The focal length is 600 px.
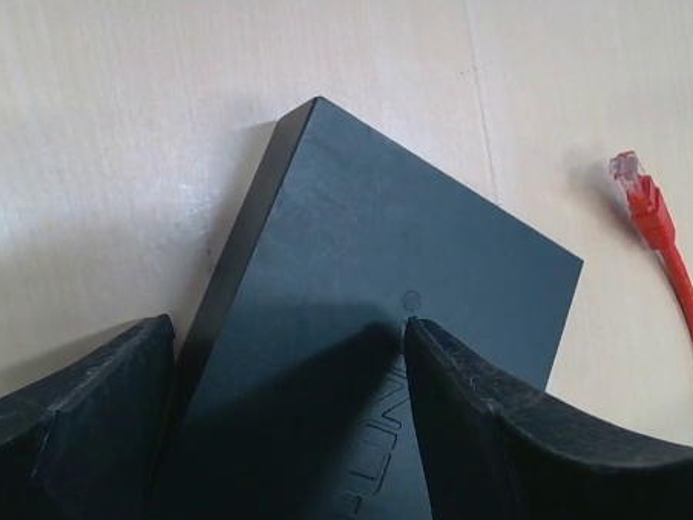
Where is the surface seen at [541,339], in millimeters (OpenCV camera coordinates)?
(57, 23, 177)

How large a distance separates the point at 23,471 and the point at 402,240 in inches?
4.03

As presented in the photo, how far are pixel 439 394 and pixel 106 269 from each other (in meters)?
0.08

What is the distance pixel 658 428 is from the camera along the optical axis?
0.782 ft

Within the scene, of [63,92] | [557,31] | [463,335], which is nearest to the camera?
[63,92]

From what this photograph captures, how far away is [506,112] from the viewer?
0.20 m

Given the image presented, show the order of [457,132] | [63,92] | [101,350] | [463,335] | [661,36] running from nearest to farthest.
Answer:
[101,350] → [63,92] → [463,335] → [457,132] → [661,36]

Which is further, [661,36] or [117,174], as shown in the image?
[661,36]

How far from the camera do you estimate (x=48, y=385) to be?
96 millimetres

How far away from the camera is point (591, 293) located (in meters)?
0.22

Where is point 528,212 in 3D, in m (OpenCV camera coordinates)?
(0.062, -0.016, 0.208)

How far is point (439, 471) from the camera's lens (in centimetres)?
11.7

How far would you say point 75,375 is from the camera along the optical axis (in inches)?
4.01

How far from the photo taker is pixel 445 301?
160mm

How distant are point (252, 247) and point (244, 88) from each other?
49mm

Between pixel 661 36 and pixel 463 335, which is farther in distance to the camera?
pixel 661 36

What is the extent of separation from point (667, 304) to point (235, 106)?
18.7 cm

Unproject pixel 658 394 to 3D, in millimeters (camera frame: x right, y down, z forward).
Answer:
(121, 53, 239)

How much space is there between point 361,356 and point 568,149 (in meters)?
0.12

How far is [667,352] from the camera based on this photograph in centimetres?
24.2

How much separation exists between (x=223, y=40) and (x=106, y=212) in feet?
0.18

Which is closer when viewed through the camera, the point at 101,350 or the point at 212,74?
the point at 101,350

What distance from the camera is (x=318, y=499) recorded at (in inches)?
5.61
